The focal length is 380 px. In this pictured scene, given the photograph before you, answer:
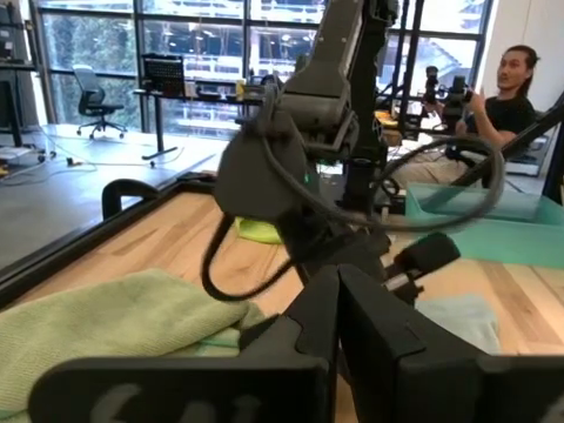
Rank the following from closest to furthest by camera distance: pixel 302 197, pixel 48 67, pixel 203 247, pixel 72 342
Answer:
pixel 302 197 < pixel 72 342 < pixel 203 247 < pixel 48 67

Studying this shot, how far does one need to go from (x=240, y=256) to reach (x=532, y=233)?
16.75 inches

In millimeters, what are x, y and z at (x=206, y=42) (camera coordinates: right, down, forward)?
(-799, -1788, 4084)

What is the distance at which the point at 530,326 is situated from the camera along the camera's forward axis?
0.405 m

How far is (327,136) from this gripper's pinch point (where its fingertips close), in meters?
0.222

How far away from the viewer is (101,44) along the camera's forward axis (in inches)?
170.78

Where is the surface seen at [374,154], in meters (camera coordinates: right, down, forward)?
(0.169, -0.104, 0.690)

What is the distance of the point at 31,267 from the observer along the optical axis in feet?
1.494

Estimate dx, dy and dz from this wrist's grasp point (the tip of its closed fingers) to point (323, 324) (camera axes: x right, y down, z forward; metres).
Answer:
(-0.008, 0.000, -0.040)

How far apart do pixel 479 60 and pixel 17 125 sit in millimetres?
4547

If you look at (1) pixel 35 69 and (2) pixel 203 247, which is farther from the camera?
(1) pixel 35 69

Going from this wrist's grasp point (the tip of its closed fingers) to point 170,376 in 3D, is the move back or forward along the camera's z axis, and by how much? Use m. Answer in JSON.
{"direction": "back", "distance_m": 0.073}

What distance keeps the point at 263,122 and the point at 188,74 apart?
4.332 m

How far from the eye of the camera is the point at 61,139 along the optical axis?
183.33 inches

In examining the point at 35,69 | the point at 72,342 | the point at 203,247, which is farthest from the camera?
the point at 35,69

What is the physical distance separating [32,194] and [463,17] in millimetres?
4131

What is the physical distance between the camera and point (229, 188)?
251mm

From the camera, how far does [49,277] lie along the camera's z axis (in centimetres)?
46.4

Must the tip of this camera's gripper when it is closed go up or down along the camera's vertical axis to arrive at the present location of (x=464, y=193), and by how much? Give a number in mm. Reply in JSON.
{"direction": "up", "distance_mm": 54}

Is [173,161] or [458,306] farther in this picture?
[173,161]

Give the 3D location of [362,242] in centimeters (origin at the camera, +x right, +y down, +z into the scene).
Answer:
(5.4, 2.1, 25.0)

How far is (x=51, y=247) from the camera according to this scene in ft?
1.660

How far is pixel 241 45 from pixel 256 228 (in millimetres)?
3858

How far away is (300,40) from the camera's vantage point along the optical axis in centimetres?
387.7

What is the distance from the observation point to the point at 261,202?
0.244m

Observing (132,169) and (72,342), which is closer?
(72,342)

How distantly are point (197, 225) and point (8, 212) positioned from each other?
110.87 inches
